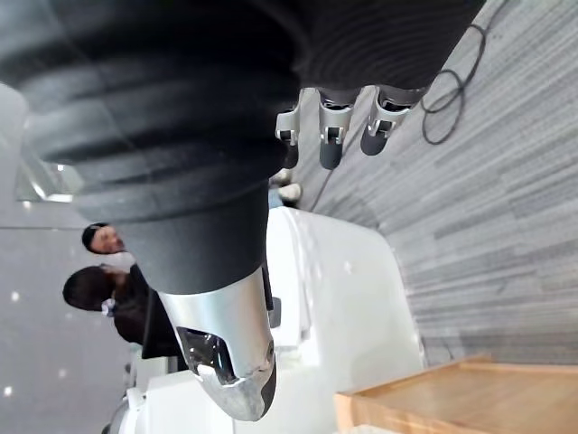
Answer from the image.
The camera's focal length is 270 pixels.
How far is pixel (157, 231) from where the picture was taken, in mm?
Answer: Pixel (157, 231) is at a depth of 51 millimetres.
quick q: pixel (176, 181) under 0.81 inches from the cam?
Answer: Nope.
